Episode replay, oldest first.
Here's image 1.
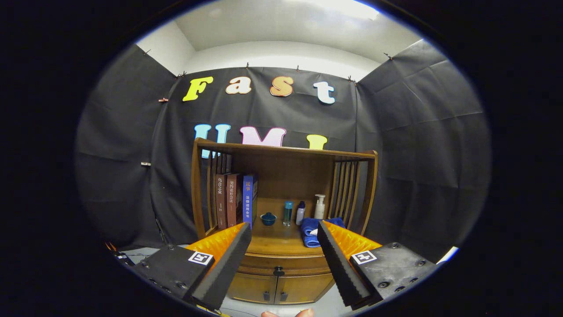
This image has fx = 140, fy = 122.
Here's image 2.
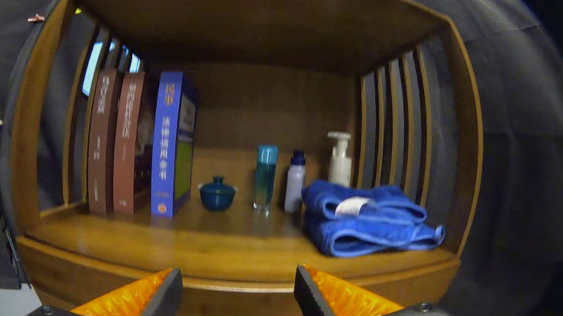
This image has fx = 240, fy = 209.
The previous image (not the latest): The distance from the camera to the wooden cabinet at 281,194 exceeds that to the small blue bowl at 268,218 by 11.6 cm.
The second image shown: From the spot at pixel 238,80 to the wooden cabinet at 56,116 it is 77.2 cm.
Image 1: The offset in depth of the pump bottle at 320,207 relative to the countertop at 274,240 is 17.2 cm.
